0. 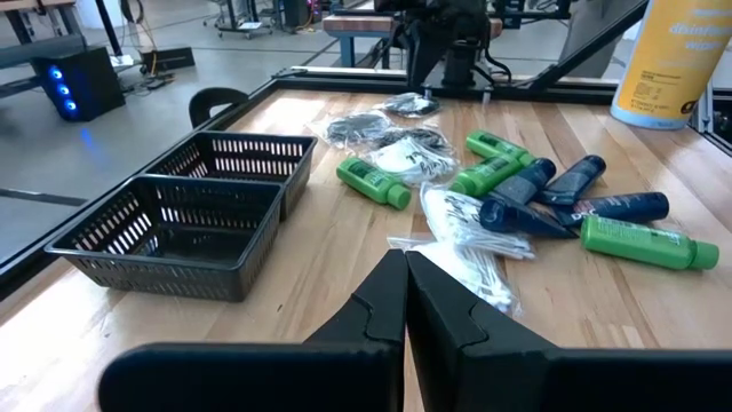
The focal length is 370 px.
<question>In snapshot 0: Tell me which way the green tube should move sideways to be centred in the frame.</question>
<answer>left</answer>
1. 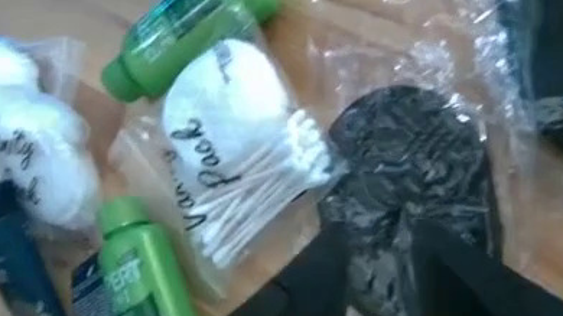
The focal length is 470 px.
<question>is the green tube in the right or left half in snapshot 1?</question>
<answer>left</answer>
